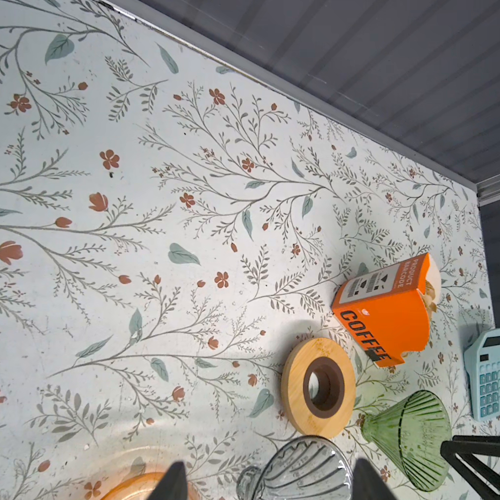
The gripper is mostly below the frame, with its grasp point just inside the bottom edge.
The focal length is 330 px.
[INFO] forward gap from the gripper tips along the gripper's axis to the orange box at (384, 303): 0.254 m
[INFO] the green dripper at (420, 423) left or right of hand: right
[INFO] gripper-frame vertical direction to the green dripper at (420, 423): down
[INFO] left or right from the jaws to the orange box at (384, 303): right
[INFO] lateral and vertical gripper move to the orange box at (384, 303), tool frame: right 0.130 m and down 0.086 m
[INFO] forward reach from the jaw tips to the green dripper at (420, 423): 0.218 m
